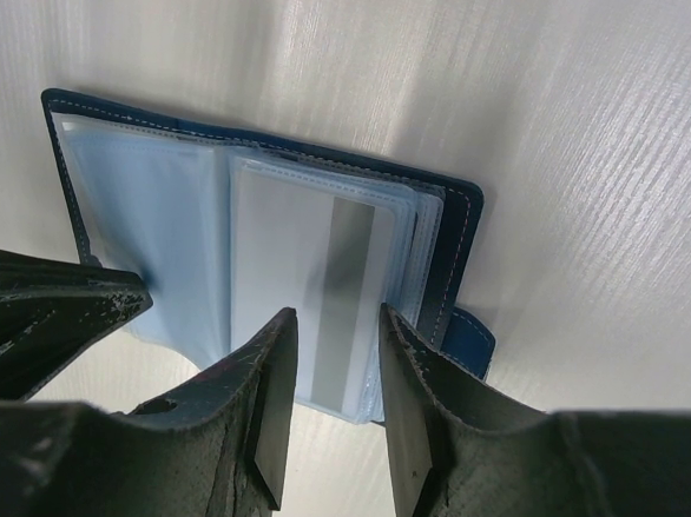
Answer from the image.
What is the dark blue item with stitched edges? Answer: It is an open card holder or small wallet with clear plastic sleeves.
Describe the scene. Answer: An open navy card holder with clear plastic sleeves lies on a pale, finely streaked surface. A whitish card or insert with a grey stripe shows through one of the sleeves. Black gripper jaws reach in from the bottom, and another black pointed part comes in from the left.
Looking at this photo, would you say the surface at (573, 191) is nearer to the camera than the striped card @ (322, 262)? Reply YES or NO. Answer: YES.
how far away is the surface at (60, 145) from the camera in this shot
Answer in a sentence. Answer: I'd estimate 6.8 in.
